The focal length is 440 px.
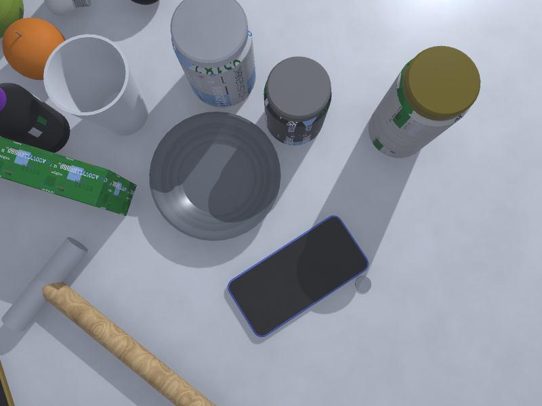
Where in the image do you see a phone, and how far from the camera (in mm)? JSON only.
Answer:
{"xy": [297, 275], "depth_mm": 493}

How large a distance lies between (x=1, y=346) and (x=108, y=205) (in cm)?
21.3

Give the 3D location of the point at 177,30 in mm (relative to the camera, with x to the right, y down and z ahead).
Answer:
(-89, -163, 414)

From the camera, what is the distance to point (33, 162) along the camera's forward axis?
428mm

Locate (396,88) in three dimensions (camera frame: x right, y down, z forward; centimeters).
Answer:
(11.4, -10.4, 39.8)

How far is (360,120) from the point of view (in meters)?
0.525

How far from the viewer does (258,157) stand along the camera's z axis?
50.8cm

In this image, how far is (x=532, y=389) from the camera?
1.583 feet

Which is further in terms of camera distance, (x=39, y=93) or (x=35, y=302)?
(x=39, y=93)

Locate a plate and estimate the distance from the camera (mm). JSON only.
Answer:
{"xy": [215, 176], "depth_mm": 513}

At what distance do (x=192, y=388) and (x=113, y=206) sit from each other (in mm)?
212

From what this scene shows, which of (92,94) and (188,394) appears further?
(92,94)

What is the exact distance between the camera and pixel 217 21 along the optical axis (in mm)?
415

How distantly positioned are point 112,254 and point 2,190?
0.153 metres

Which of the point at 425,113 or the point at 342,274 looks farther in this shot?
the point at 342,274

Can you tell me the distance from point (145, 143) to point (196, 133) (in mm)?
66

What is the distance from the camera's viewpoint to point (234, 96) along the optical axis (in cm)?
49.6

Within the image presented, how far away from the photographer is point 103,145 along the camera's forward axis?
0.523m

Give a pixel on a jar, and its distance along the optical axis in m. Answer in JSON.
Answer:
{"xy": [215, 50], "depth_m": 0.412}

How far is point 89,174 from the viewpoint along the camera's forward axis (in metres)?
0.426
